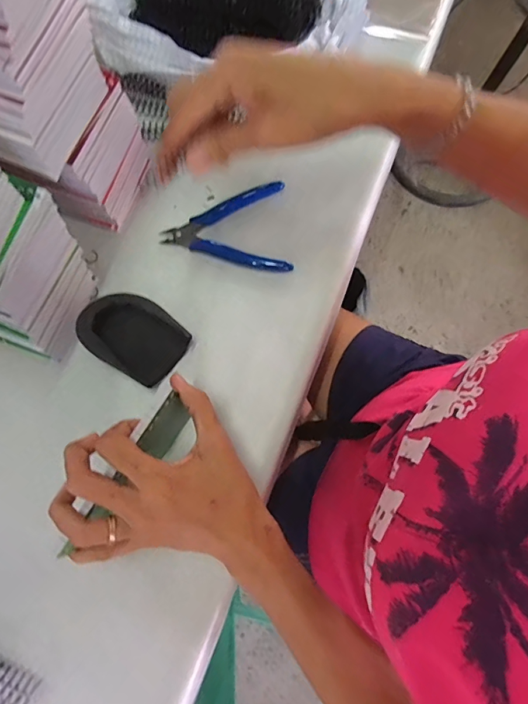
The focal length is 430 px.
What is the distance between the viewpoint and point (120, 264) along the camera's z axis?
404 millimetres

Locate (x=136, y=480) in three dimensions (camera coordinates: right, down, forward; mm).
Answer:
(-83, 83, 279)

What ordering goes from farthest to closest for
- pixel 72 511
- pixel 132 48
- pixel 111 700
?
1. pixel 132 48
2. pixel 111 700
3. pixel 72 511

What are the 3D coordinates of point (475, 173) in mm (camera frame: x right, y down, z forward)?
(158, -133, 320)

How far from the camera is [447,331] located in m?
1.178

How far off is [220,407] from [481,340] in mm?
991

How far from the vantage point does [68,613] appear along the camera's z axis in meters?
0.343

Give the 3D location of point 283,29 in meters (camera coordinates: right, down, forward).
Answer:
(0.019, -0.307, 0.408)

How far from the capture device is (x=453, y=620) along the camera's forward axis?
209 mm

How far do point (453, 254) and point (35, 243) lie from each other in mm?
1290

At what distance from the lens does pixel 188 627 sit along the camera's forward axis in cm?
34.1

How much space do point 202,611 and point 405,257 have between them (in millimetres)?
1119

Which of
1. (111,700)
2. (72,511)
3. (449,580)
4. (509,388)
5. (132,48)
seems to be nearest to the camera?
(449,580)

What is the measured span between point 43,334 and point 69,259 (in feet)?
0.210

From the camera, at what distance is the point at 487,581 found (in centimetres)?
20.5

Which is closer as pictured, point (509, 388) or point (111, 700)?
point (509, 388)

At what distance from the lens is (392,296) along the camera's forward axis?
120.4cm

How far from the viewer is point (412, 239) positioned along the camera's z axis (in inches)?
50.22

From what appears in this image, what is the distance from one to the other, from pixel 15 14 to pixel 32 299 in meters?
0.177

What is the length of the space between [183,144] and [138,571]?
32.7cm

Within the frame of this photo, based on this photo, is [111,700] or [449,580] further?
[111,700]

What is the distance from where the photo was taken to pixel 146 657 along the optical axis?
0.339 metres
